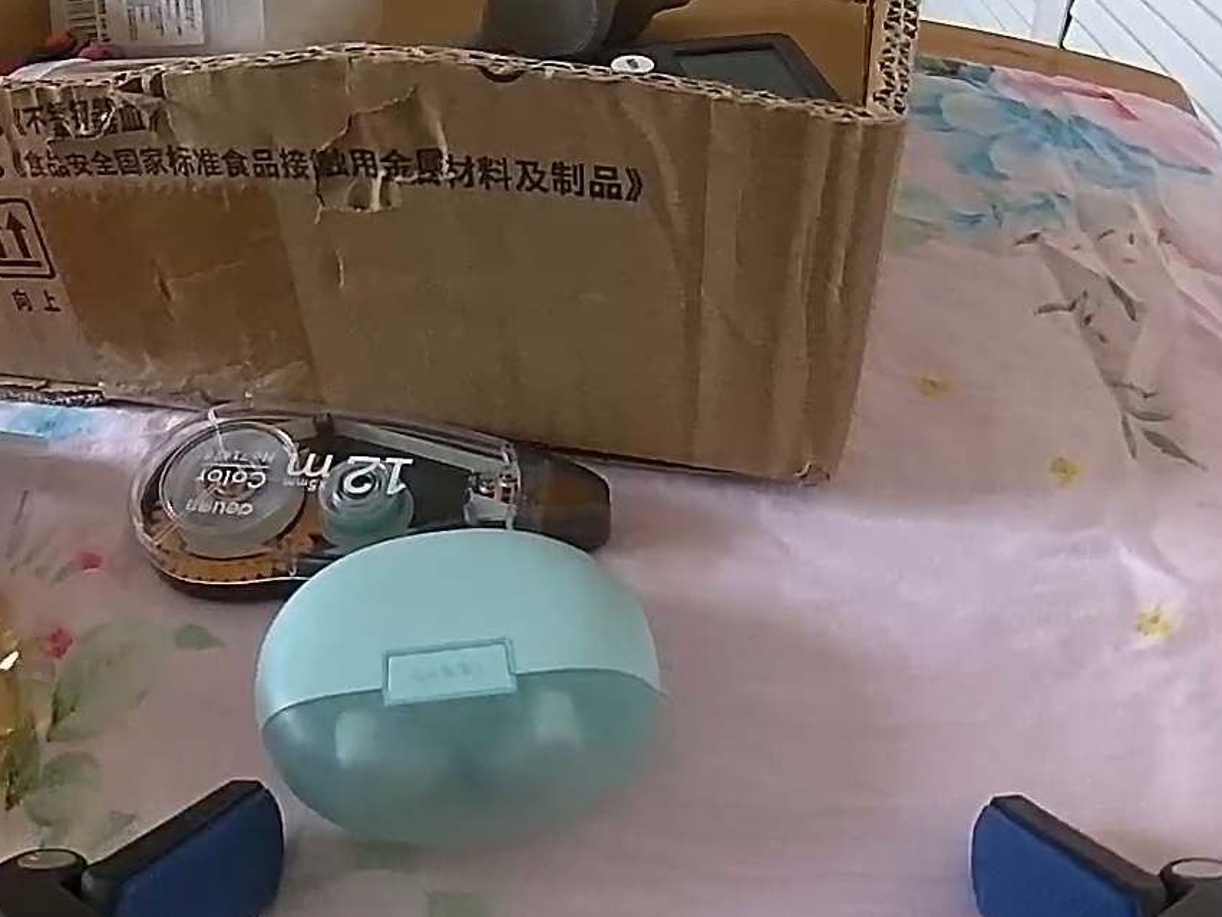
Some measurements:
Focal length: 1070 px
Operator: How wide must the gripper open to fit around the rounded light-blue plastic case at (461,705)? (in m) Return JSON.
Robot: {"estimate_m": 0.058}
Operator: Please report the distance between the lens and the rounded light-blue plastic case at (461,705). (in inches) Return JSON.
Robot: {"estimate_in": 5.6}
